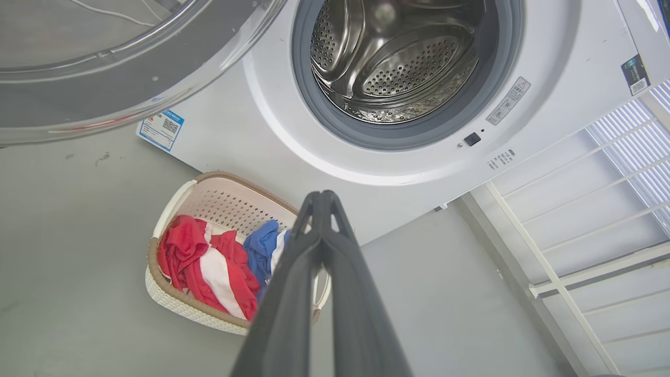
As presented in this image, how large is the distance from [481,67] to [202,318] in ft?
1.945

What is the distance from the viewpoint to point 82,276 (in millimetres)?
390

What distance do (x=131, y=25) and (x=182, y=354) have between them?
0.483m

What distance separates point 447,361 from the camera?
0.844 m

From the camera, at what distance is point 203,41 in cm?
25.4

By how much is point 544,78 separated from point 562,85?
28mm

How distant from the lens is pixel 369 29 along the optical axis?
0.705m

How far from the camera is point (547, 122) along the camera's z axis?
0.420 meters

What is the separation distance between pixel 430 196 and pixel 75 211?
2.199 ft

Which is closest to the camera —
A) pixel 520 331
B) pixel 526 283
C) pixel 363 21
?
pixel 363 21

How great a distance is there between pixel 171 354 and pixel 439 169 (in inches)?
23.22

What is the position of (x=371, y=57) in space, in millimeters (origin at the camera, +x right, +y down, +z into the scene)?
(118, -368, 759)

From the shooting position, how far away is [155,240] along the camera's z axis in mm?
343

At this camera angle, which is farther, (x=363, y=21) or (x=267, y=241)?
(x=363, y=21)

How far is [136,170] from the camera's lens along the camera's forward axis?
52.9cm

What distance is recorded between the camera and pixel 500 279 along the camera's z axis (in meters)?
1.524

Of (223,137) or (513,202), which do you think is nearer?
(223,137)

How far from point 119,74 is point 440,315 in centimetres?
112.5

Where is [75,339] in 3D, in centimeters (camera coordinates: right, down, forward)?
(-36.9, 22.9, 34.8)

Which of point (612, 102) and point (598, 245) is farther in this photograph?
point (598, 245)

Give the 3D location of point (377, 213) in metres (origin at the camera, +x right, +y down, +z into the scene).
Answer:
(0.111, 0.079, 0.621)

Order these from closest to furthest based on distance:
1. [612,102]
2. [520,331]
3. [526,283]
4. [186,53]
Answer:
1. [186,53]
2. [612,102]
3. [520,331]
4. [526,283]

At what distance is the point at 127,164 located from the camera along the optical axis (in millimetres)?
524
